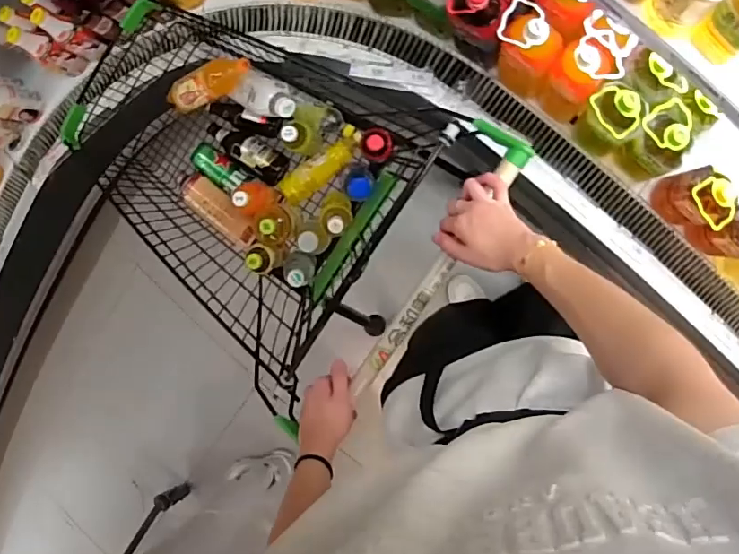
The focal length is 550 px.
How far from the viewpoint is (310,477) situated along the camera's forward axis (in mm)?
638

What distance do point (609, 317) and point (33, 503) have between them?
2.60 meters

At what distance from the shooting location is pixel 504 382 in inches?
22.45

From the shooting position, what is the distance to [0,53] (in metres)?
1.36

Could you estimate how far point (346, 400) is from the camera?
742 mm

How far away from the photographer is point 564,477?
31.6cm

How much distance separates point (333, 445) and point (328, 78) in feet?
2.22

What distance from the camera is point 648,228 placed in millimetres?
1089

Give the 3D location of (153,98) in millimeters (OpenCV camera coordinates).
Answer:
(-608, -483, 1389)

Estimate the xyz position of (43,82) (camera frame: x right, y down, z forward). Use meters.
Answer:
(-0.992, -0.565, 1.370)

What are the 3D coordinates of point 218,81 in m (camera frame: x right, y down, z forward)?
(-0.333, -0.418, 1.112)

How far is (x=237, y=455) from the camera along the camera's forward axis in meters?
1.82

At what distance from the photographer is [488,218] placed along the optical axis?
655mm

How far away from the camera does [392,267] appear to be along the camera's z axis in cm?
162.4
